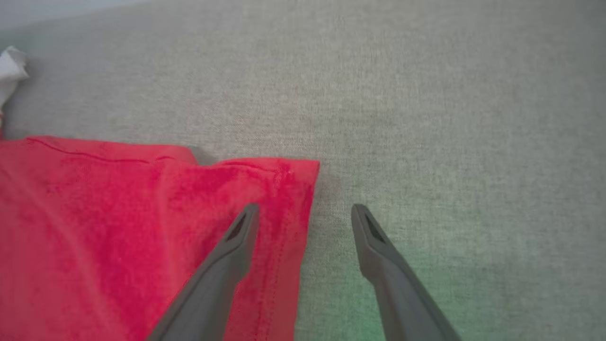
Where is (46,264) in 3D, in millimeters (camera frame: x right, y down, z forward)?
(-139, 52, 119)

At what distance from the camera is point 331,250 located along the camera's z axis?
117 mm

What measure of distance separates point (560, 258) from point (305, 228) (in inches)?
4.88

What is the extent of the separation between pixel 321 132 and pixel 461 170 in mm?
79

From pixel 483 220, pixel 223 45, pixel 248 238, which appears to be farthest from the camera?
pixel 223 45

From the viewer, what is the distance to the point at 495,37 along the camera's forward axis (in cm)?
15.6

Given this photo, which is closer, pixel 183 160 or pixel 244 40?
pixel 183 160

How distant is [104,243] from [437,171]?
0.182m

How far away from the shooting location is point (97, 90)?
0.569 ft

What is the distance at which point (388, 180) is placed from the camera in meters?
0.126

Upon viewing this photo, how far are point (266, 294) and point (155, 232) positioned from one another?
0.218ft

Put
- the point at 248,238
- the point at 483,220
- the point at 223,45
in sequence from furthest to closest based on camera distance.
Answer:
the point at 223,45, the point at 483,220, the point at 248,238

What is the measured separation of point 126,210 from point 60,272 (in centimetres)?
4.6

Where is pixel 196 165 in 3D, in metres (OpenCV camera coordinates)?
(-0.062, -0.002, 0.137)

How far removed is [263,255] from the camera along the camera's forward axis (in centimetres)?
10.9

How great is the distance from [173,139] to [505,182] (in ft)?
0.633

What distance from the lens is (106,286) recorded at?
11.3 centimetres

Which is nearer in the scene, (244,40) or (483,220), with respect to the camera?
(483,220)

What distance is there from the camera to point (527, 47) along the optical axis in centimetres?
15.1

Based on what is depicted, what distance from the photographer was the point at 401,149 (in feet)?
0.430

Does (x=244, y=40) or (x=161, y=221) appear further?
(x=244, y=40)

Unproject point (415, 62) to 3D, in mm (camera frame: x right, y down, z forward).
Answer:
(75, -70, 153)

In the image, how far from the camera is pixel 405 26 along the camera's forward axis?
16.7 cm
